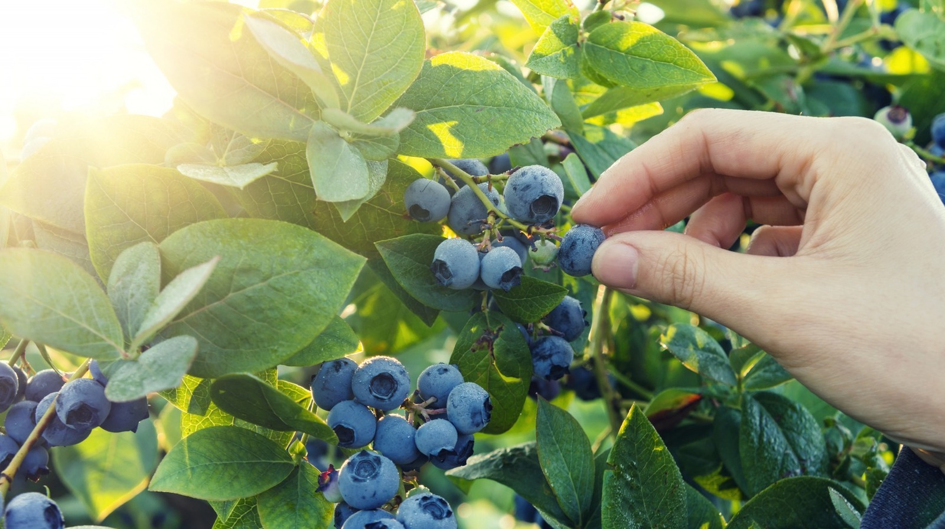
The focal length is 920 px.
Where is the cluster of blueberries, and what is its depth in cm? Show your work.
Location: (504, 251)
Edges: (407, 212), (600, 242)
Size in pixels = √((600 − 407)² + (242 − 212)²) = 195 px
Actual size ≈ 6.1 cm
Depth = focal length × actual size / size in pixels = 920 × 6.1 / 195 = 28.8 cm
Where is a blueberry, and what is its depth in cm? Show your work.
Location: (368, 480)
Edges: (338, 486), (399, 474)
Size in pixels = √((399 − 338)² + (486 − 474)²) = 62 px
Actual size ≈ 1.7 cm
Depth = focal length × actual size / size in pixels = 920 × 1.7 / 62 = 25.2 cm
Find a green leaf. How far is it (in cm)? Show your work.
Location: (257, 290)
Edges: (163, 332), (363, 264)
Size in pixels = √((363 − 163)² + (332 − 264)²) = 211 px
Actual size ≈ 5.5 cm
Depth = focal length × actual size / size in pixels = 920 × 5.5 / 211 = 24.0 cm
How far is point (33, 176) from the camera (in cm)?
25.0
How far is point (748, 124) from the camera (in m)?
0.326
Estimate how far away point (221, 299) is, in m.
0.236
